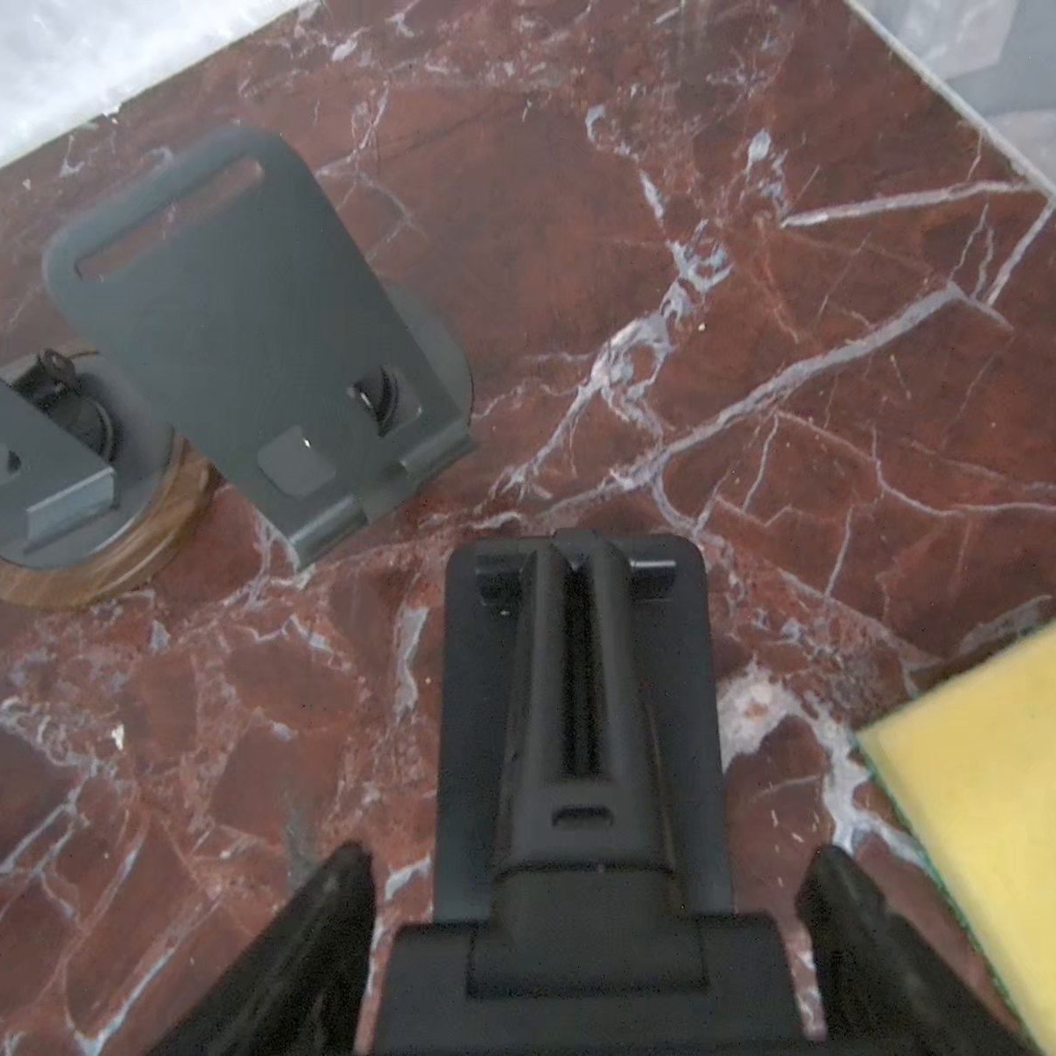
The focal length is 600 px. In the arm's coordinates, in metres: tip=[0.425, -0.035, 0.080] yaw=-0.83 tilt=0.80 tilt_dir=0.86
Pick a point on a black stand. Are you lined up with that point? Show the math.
Black stand: pixel (574, 641)
Where the gripper would land, going straight down: (573, 872)
Error right in the image ≈ -0.002 m
Error up in the image ≈ 0.037 m
Image right, in the arm's axes = (cos(yaw), sin(yaw)) = (cos(-0.83), sin(-0.83)) = (0.675, -0.738)
Image up, in the arm's axes = (-sin(yaw), cos(yaw)) = (0.738, 0.675)
Move = error right × image right + error up × image up = -0.002 × (0.675, -0.738) + 0.037 × (0.738, 0.675) = (0.026, 0.026) m
Goal = tip + move = (0.425, -0.035) + (0.026, 0.026) = (0.451, -0.009) m
Distance to move = √(0.026² + 0.026²) = 0.037 m
Lined up (within 0.02 m)? 0.037 ≥ 0.02, so no
